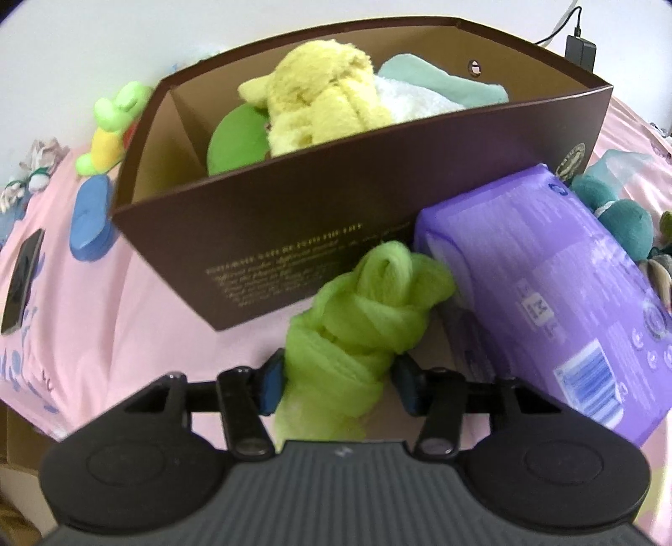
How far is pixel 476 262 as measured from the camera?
0.126m

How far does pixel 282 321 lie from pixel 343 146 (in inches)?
4.60

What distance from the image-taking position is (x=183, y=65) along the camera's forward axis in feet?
1.185

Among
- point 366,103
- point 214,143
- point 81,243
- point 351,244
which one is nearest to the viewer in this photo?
point 366,103

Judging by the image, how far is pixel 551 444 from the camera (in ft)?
0.175

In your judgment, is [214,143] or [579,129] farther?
[214,143]

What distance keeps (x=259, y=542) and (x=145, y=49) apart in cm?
64.3

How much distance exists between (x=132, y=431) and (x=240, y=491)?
0.106ft

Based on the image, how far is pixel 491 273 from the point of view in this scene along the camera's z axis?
12.2 cm

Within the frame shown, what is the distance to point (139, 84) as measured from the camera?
0.372 meters

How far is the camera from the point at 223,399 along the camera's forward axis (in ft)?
0.257

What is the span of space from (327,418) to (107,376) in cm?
21.6

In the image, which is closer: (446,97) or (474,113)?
(474,113)

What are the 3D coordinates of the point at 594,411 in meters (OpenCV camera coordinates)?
(0.096, 0.051, 0.084)

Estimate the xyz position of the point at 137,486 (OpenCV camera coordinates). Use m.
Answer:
(-0.040, 0.040, 0.040)

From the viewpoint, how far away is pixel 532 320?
108 millimetres

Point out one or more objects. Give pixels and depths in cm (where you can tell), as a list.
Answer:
- blue case [90,218]: 25.6 cm
- yellow fluffy towel [324,92]: 12.2 cm
- brown cardboard box [294,234]: 13.2 cm
- phone [21,281]
- purple wrapped pack [546,285]: 11.3 cm
- knotted lime-green cloth [370,306]: 12.2 cm

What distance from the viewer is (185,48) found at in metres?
0.378
